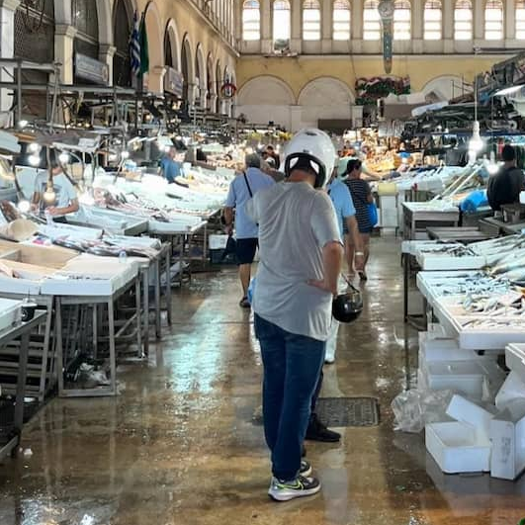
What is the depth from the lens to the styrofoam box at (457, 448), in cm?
521.1
